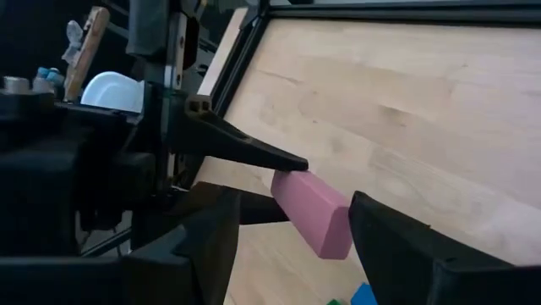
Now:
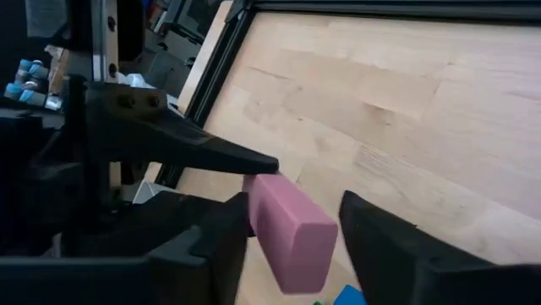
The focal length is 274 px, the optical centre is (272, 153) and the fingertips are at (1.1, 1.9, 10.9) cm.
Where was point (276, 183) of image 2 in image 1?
[308, 178]
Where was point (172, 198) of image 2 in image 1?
[210, 187]
